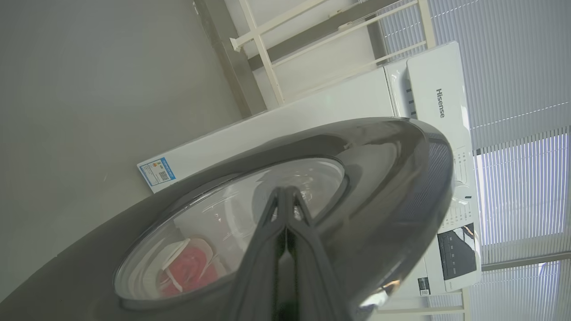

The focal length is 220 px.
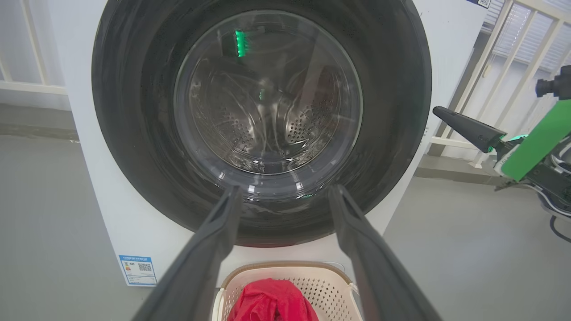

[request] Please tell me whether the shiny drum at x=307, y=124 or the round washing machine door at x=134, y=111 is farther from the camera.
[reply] the shiny drum
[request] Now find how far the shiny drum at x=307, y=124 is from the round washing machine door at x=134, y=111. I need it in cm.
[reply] 26.9 cm
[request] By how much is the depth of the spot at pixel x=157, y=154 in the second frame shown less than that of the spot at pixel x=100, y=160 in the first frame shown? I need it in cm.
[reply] 22.4 cm
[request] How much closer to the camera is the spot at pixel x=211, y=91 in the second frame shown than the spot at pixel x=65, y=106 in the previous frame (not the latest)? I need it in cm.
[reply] 15.6 cm
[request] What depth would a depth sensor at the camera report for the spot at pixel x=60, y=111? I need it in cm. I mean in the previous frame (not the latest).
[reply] 49.6 cm
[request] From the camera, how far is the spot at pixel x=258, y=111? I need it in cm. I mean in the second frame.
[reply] 38.2 cm
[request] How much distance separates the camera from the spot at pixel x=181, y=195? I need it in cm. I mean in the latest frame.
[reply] 36.2 cm
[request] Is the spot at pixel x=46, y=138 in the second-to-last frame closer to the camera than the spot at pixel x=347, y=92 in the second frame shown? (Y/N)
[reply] N
